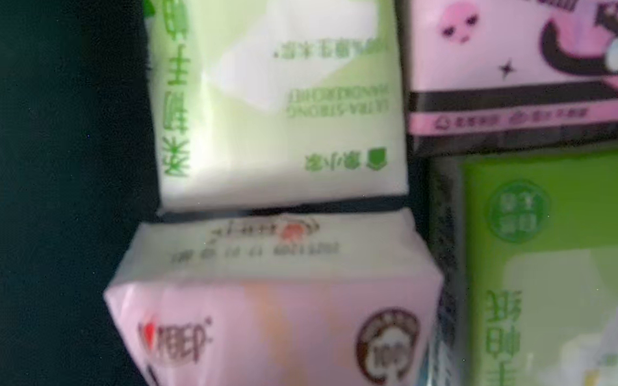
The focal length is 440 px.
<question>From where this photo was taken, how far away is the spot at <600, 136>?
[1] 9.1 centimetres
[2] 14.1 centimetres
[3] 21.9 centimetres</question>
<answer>1</answer>
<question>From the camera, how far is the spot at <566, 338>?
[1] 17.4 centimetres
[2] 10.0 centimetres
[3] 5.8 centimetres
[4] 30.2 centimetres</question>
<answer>2</answer>
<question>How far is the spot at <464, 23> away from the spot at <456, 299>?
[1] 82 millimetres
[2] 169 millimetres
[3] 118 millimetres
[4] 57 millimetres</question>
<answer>4</answer>
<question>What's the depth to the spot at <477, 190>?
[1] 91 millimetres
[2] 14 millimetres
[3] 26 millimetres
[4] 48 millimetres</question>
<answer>1</answer>
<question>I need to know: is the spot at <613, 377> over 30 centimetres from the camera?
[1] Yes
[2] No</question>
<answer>2</answer>
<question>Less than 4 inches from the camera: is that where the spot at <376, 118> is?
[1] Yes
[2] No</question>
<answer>1</answer>
